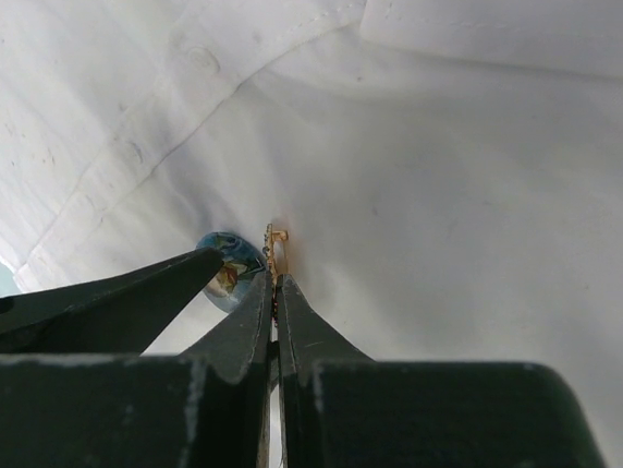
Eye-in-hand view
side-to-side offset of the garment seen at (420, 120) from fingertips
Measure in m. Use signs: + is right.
0.038
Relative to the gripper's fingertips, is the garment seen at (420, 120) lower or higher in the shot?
higher
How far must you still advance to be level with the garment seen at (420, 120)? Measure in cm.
1.2
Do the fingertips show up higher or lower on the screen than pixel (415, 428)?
higher
